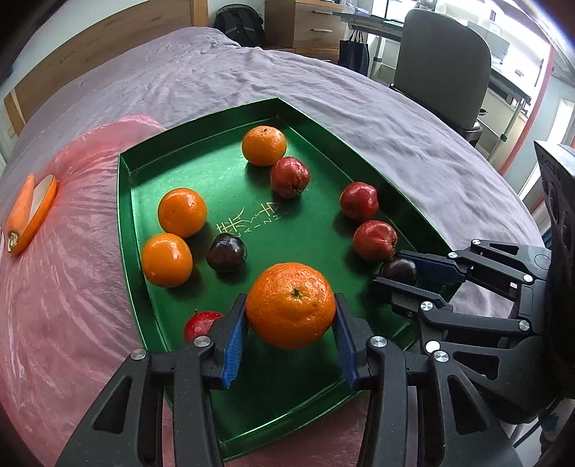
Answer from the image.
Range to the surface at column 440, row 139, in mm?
It's 263 mm away.
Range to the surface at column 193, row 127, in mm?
It's 224 mm away.
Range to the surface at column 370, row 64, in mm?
It's 1160 mm away.
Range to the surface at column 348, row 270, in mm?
It's 162 mm away.
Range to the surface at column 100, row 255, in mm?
It's 150 mm away.
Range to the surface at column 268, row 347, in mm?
It's 131 mm away.
